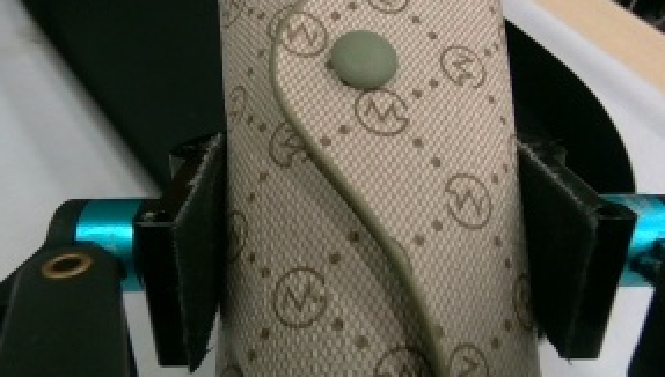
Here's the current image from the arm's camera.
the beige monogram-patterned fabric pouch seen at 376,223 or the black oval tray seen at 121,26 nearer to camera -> the beige monogram-patterned fabric pouch
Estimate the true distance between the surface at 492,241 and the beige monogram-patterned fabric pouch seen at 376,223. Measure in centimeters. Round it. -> 2 cm
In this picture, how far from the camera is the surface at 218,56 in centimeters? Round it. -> 22 cm
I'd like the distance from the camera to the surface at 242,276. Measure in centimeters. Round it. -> 9 cm
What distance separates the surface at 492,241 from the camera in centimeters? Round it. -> 9 cm
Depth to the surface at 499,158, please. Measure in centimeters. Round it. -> 9 cm
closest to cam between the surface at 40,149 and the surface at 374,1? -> the surface at 374,1
